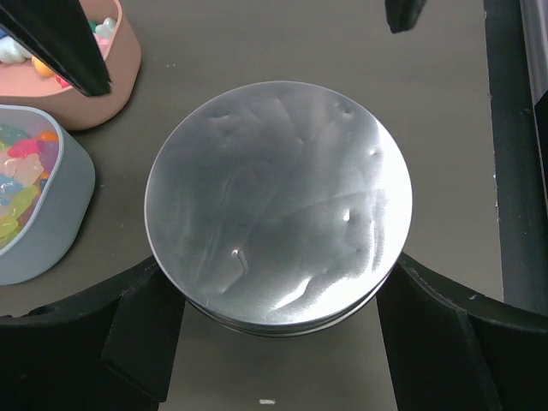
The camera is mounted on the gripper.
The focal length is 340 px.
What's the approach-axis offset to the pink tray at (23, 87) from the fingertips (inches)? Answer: 6.1 inches
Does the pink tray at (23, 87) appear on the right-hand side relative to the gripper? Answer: No
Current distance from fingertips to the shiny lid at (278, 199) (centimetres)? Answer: 5.3 centimetres
